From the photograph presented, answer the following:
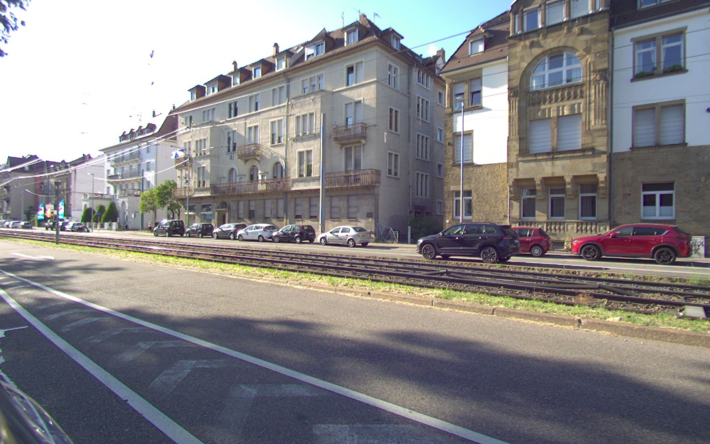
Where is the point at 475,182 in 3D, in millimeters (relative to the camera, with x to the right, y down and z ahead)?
(7977, -2539, 26303)

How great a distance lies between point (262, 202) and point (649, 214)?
31.6 meters

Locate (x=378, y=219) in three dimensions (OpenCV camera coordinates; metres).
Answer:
(1.86, -0.22, 31.87)

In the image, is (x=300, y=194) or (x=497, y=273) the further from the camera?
(x=300, y=194)

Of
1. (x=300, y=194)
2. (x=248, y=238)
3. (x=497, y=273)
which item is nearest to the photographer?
(x=497, y=273)

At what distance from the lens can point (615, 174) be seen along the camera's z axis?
2141 centimetres

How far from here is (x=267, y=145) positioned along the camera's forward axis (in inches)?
1573

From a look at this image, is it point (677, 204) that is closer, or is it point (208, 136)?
point (677, 204)

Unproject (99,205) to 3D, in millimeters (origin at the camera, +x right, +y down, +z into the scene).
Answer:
(-50988, -3254, 79037)

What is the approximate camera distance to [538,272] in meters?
12.5

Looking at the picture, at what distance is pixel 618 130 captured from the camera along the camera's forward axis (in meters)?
21.3

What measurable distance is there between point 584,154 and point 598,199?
2.58m

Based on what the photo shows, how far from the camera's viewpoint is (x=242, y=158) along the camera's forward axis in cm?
4134

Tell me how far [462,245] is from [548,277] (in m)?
4.50

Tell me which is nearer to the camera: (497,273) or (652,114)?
(497,273)

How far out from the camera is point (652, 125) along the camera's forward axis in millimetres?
20621

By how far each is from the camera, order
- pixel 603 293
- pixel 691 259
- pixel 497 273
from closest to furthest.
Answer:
1. pixel 603 293
2. pixel 497 273
3. pixel 691 259

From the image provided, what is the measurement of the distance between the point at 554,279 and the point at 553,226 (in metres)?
12.7

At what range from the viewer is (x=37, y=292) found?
851cm

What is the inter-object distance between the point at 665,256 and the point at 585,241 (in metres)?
2.91

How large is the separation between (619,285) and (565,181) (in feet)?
48.4

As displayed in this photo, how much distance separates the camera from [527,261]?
52.8 ft

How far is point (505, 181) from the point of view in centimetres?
2510
